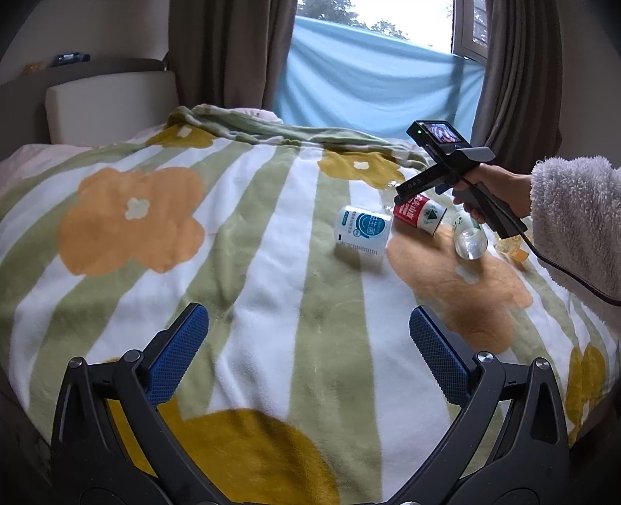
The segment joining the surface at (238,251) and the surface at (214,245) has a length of 4 cm.
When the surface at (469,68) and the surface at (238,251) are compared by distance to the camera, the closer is the surface at (238,251).
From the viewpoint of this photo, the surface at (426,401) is 16 cm away.
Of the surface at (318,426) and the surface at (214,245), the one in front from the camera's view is the surface at (318,426).
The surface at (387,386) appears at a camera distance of 17 cm.
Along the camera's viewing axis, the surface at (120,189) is 31 cm out.
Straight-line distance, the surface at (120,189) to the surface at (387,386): 46 cm.
